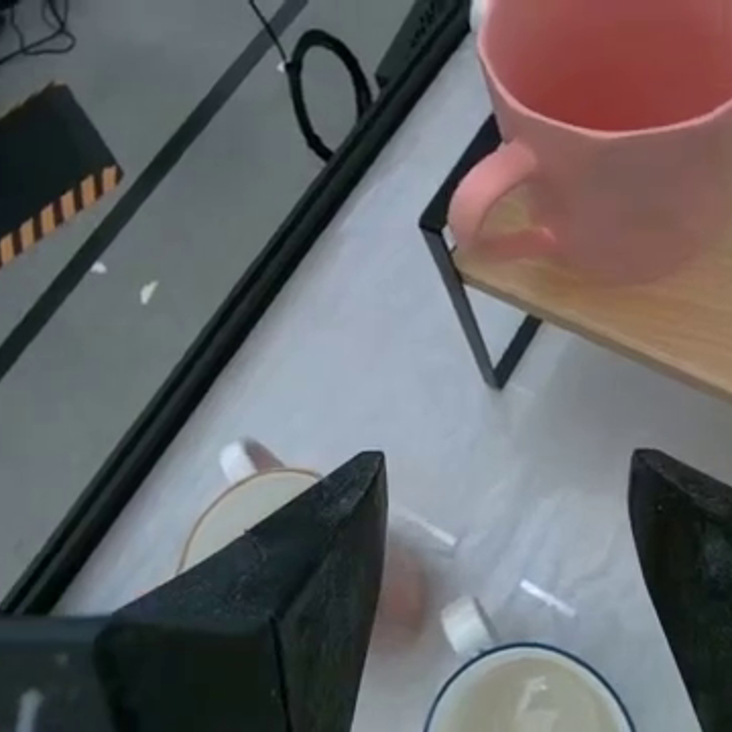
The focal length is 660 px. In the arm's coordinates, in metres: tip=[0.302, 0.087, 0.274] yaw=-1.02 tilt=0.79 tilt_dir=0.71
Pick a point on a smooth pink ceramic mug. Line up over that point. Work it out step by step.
Smooth pink ceramic mug: pixel (627, 80)
Where the gripper would land: (557, 616)
Offset right in the image: about 0.040 m
Offset up in the image: about 0.167 m
Image right, in the arm's axes = (cos(yaw), sin(yaw)) = (cos(-1.02), sin(-1.02)) = (0.523, -0.852)
Image up, in the arm's axes = (-sin(yaw), cos(yaw)) = (0.852, 0.523)
Move = offset right * image right + offset up * image up = 0.040 * (0.523, -0.852) + 0.167 * (0.852, 0.523) = (0.163, 0.053) m
New position = tip + move = (0.302, 0.087) + (0.163, 0.053) = (0.465, 0.140) m
Distance to move = sqrt(0.163^2 + 0.053^2) = 0.171 m
Already lined up (within 0.02 m)? 0.171 >= 0.02, so no
